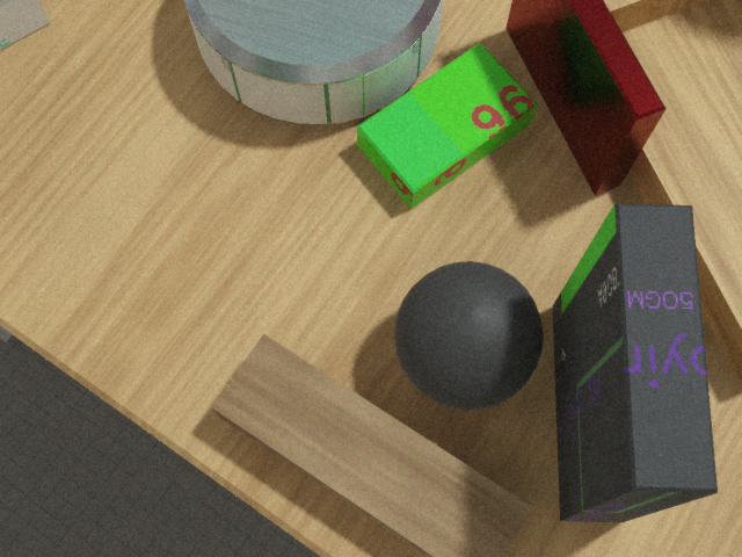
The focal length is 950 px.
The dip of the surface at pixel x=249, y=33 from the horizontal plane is 0°.
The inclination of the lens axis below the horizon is 71°.
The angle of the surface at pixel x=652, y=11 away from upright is 0°.
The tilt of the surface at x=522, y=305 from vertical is 47°.
